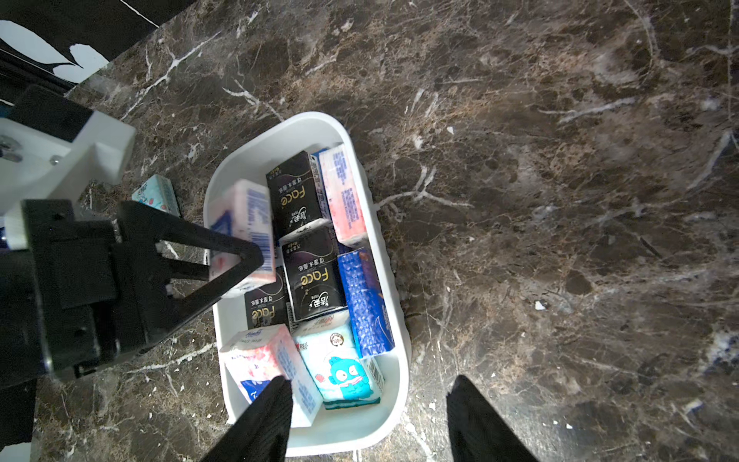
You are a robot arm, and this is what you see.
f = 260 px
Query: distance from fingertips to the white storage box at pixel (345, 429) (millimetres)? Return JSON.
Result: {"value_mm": 127}
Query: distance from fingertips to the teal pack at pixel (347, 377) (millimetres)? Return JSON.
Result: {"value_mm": 123}
